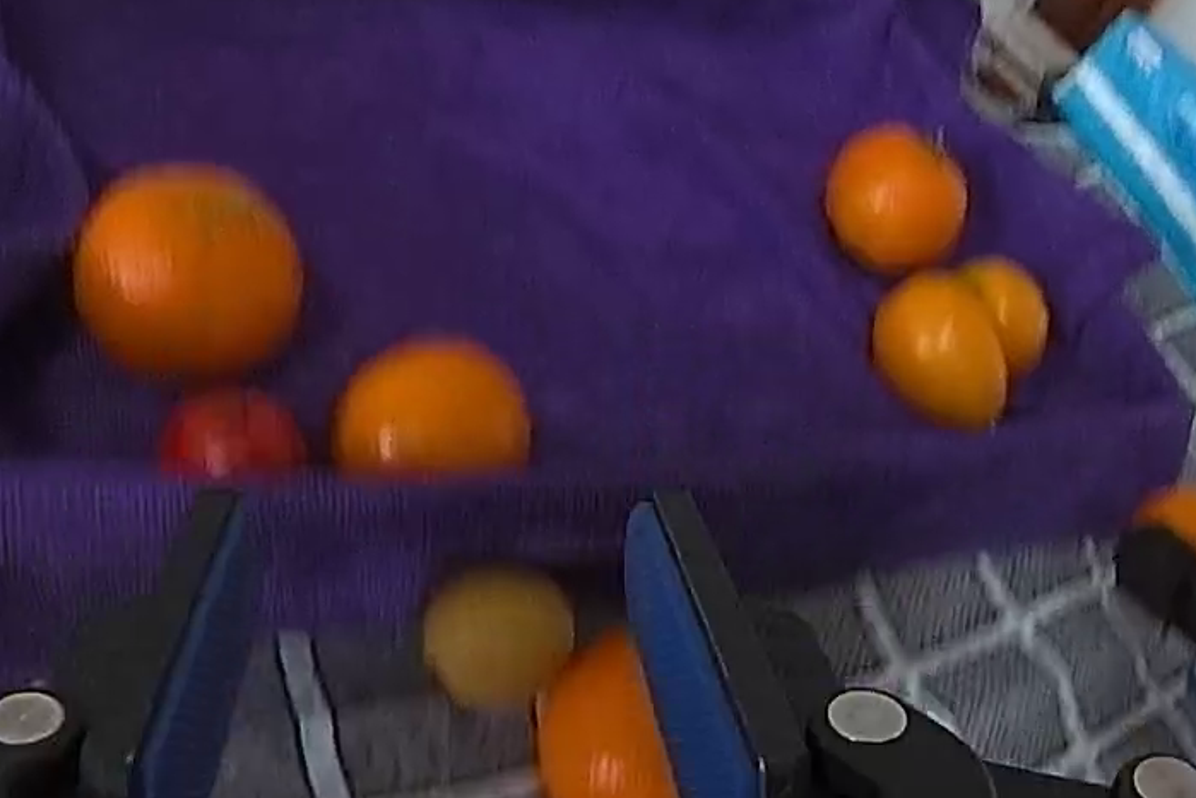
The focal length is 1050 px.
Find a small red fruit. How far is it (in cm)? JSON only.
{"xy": [233, 432], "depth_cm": 16.0}
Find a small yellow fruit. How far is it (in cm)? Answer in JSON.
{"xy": [498, 637], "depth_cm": 15.4}
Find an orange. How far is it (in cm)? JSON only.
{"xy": [609, 749], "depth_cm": 14.3}
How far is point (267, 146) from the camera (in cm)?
24.6
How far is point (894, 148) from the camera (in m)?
0.281
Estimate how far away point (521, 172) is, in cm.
27.0
